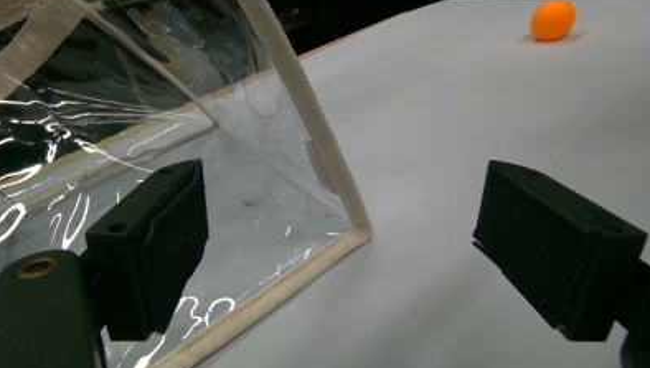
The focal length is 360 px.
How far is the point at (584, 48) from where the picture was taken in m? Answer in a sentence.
That's 0.364 m.

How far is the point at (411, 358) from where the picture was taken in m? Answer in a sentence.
That's 0.144 m.

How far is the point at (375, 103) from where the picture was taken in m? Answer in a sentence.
That's 0.350 m.

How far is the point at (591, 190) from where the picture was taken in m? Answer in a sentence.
That's 0.201 m.

